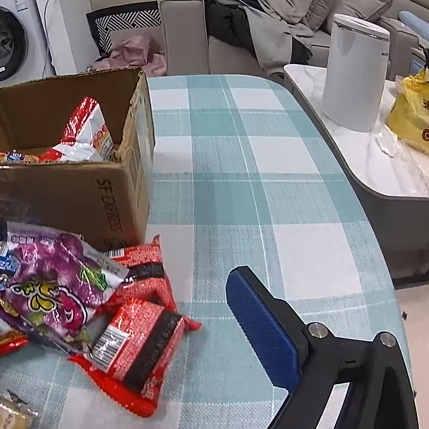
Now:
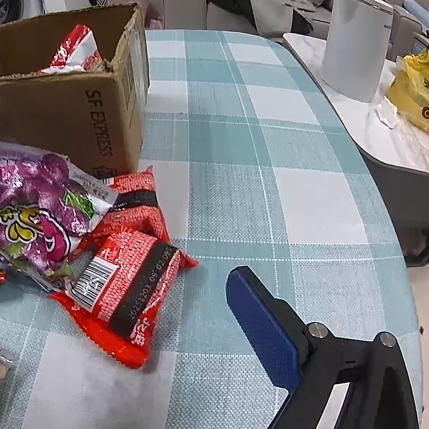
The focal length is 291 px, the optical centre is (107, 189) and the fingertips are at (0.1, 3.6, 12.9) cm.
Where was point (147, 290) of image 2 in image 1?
[155, 354]
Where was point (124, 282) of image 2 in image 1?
[135, 348]
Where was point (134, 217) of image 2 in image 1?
[143, 289]
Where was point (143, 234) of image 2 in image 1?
[151, 305]
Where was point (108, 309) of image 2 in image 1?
[121, 371]
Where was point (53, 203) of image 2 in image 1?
[70, 280]
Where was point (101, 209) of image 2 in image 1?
[114, 283]
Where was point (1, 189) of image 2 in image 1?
[22, 267]
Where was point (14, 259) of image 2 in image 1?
[36, 326]
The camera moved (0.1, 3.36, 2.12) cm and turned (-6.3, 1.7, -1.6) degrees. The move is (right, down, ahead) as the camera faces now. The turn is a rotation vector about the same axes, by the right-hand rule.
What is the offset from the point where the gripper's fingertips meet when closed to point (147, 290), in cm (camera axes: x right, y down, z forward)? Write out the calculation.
Match in image 1: (155, 354)
Lens distortion: too large to triangulate
Estimated depth ≈ 16.3 cm
Right of the camera ≈ 2.3 cm
Down from the camera ≈ 6.0 cm
From the fingertips = (right, down, depth) − fingertips = (2.3, 6.0, 16.3) − (0.1, 3.6, 12.9) = (2.2, 2.4, 3.4) cm
If I closed now, would that point be between the fingertips? no
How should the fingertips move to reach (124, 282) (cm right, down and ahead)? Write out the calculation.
Match in image 1: (135, 348)
Lens distortion: too large to triangulate
Estimated depth ≈ 16.7 cm
Right of the camera ≈ 1.0 cm
Down from the camera ≈ 5.6 cm
From the fingertips = (right, down, depth) − fingertips = (1.0, 5.6, 16.7) − (0.1, 3.6, 12.9) = (0.9, 2.0, 3.8) cm
If I closed now, would that point be between the fingertips? no
